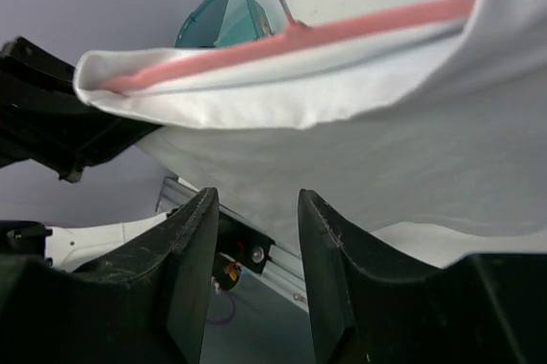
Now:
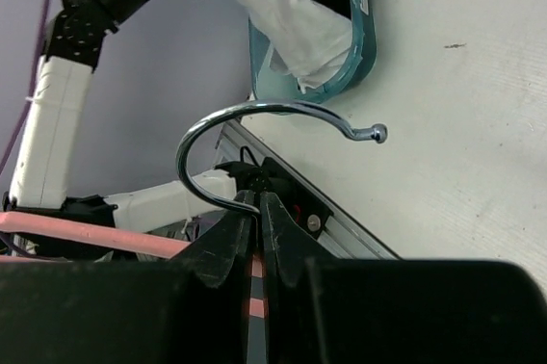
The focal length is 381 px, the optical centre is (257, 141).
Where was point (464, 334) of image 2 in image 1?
on the gripper
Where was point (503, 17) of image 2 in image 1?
hidden
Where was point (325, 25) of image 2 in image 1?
hidden
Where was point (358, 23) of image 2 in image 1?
hidden
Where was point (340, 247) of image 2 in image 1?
[285, 272]
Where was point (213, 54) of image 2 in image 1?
hidden
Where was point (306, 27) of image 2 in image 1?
hidden
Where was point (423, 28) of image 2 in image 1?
hidden
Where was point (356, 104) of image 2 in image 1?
hidden
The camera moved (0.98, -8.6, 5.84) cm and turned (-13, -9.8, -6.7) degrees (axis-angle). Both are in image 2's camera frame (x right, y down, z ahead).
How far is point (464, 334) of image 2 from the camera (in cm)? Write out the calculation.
In image 1: it moves with the camera, so can't triangulate
Estimated depth ≈ 2.9 cm
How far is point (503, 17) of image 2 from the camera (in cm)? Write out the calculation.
In image 1: hidden, so can't triangulate
Estimated depth ≈ 45.8 cm
